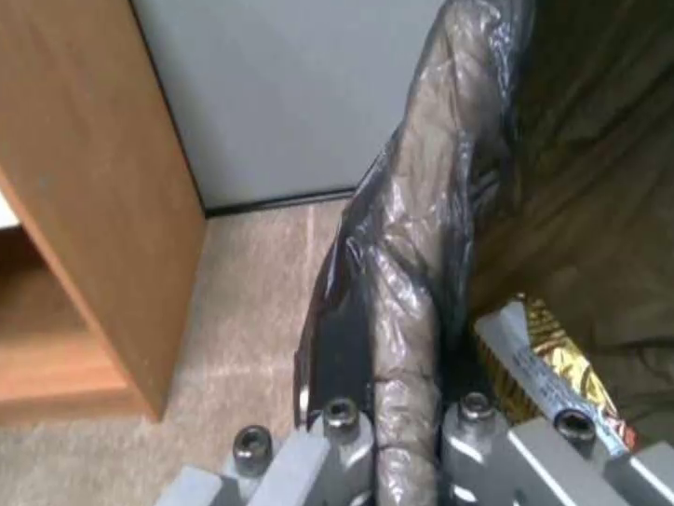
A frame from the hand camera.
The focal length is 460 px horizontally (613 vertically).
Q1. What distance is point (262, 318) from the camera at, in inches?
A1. The range from the camera to point (262, 318) is 27.3 in.

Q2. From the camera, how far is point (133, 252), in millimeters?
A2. Point (133, 252) lies at roughly 592 mm from the camera.

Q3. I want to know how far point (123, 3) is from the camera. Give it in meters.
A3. Point (123, 3) appears at a camera distance of 0.610 m.

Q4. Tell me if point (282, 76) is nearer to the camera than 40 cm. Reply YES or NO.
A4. NO

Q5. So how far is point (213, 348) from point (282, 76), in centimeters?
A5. The straight-line distance between point (213, 348) and point (282, 76) is 31.4 cm.

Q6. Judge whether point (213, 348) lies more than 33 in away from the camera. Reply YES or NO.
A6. NO

